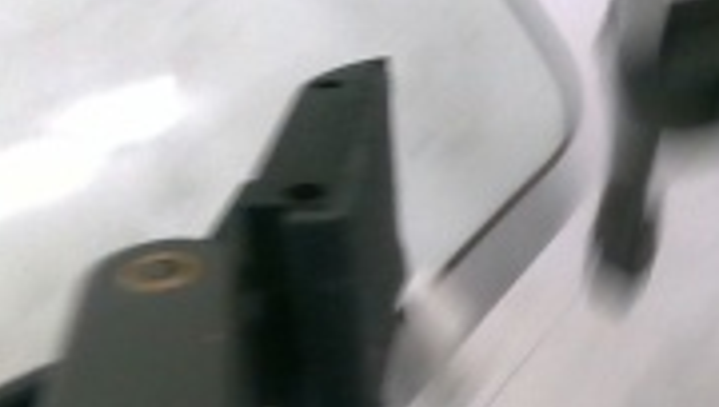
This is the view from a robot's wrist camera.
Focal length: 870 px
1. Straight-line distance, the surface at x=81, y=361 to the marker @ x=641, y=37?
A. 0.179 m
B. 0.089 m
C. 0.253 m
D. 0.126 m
D.
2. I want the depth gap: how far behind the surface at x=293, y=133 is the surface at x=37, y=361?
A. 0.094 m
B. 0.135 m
A.
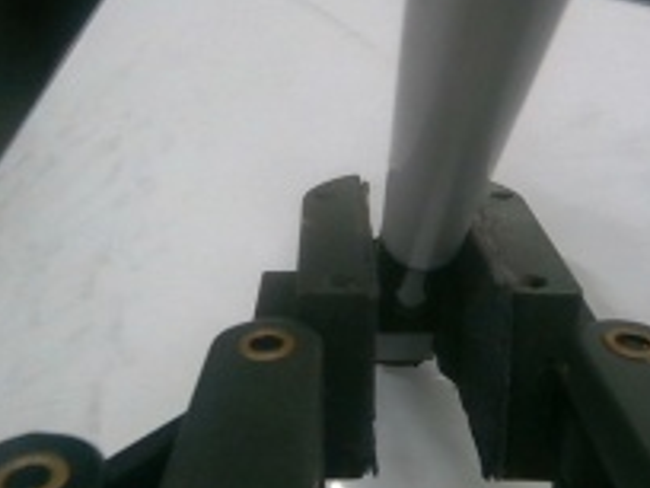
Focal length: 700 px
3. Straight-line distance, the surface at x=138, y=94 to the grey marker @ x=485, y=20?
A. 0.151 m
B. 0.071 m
A.
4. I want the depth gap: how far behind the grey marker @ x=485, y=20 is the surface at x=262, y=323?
0.025 m.
